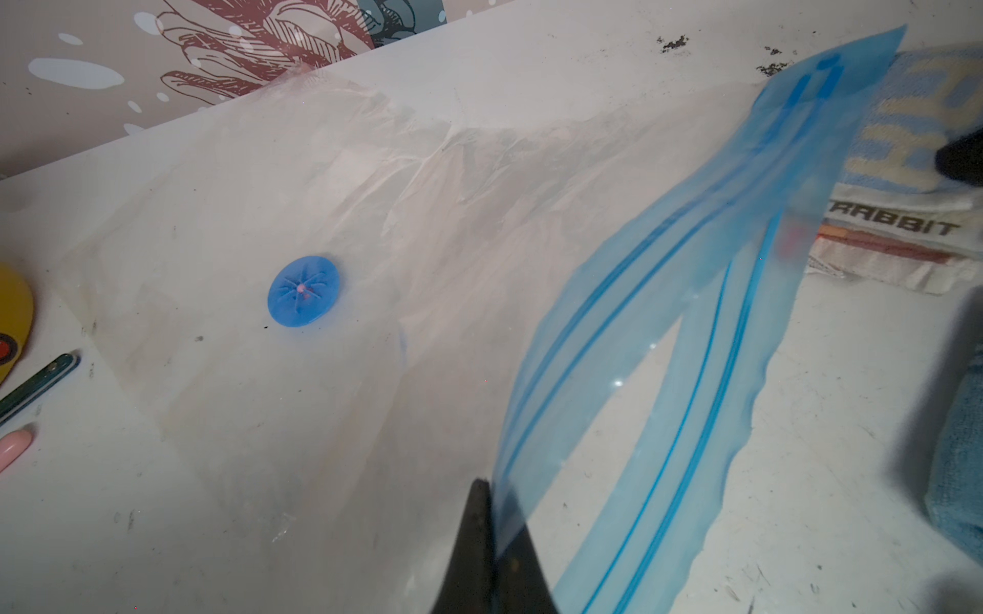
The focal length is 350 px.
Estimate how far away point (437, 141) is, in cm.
30.6
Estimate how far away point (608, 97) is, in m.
0.302
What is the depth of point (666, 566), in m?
0.174
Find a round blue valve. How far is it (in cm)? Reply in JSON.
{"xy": [305, 286], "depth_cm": 26.2}
